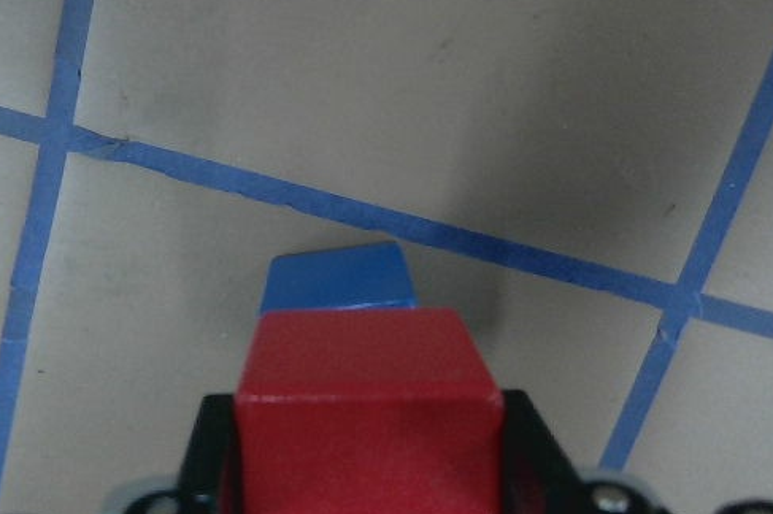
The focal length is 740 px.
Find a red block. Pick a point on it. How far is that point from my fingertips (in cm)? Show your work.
Where the fingertips would meet: pixel (362, 432), depth ≈ 16.0 cm
Red block: pixel (370, 408), depth ≈ 13.4 cm
Ahead = object depth - fingertip depth = 13.4 - 16.0 = -2.6 cm
Right of the fingertips ≈ 0.0 cm
Down from the fingertips ≈ -1.4 cm
Total distance = √(ahead² + right² + down²) = √((-2.6)² + 0.0² + (-1.4)²) = 3.0 cm
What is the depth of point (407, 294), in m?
0.226
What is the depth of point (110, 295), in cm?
27.8
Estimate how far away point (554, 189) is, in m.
0.264
